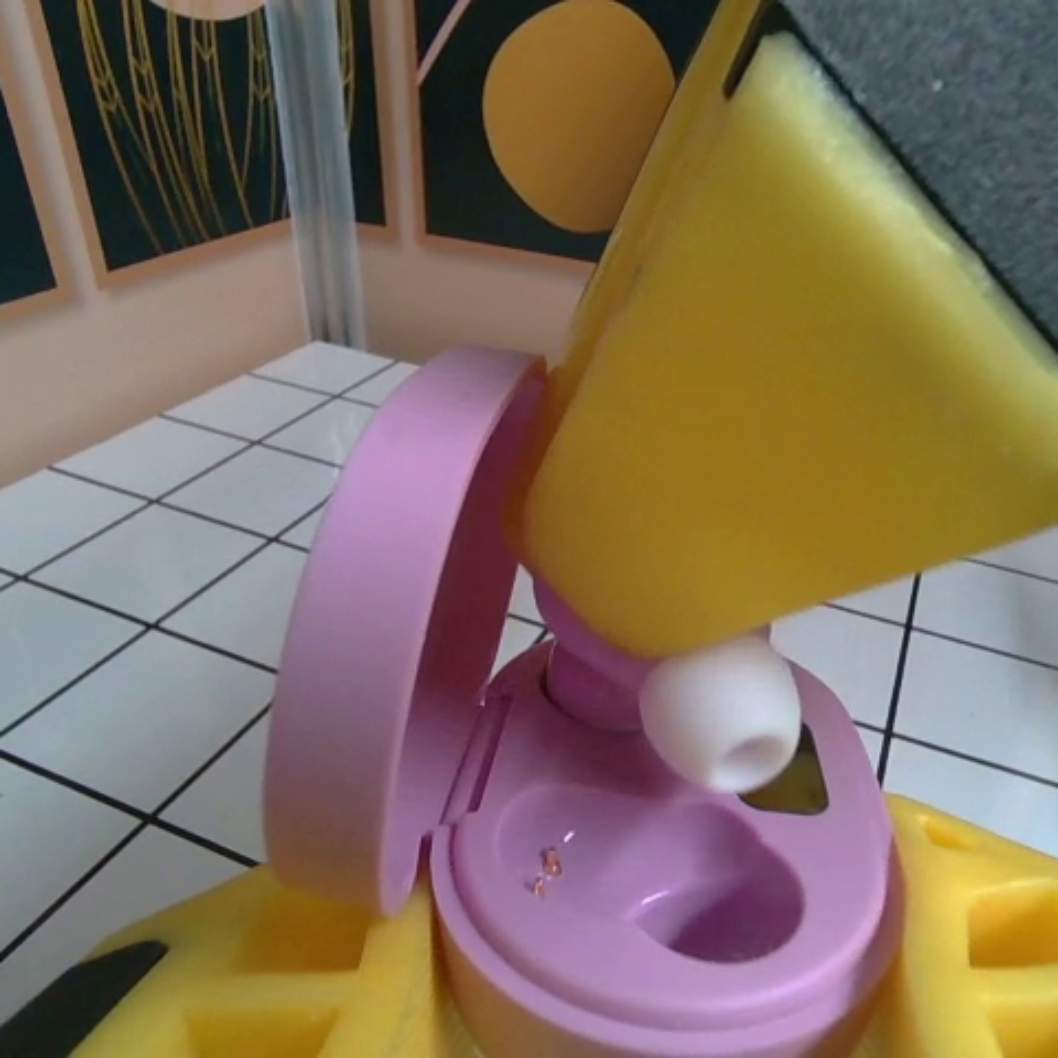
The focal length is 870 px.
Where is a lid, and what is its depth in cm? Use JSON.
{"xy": [408, 574], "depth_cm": 5.4}
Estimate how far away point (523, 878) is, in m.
0.063
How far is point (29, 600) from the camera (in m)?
0.497
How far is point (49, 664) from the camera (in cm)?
45.6
